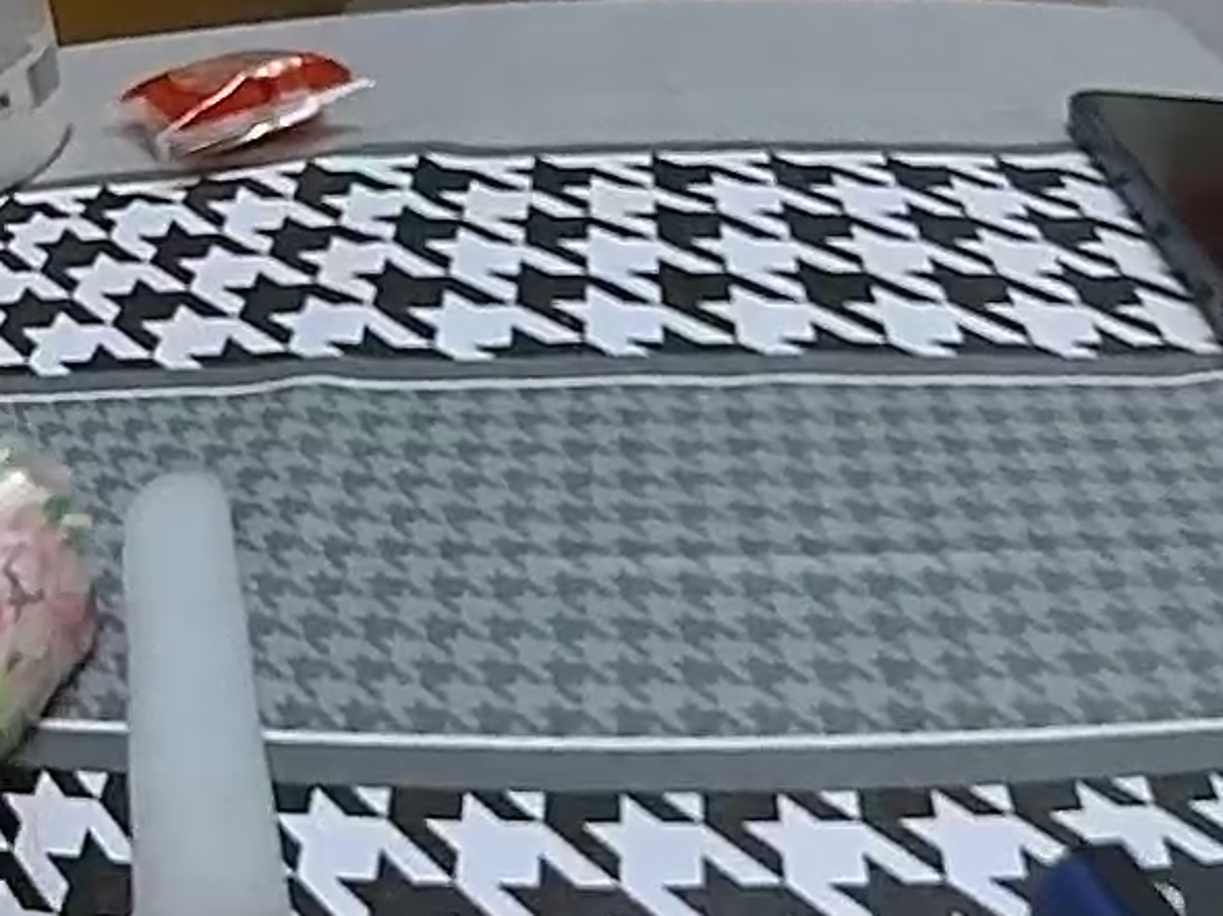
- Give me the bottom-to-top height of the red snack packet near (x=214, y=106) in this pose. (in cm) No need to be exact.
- 3 centimeters.
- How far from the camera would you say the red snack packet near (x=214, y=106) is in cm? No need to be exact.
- 39 centimeters.
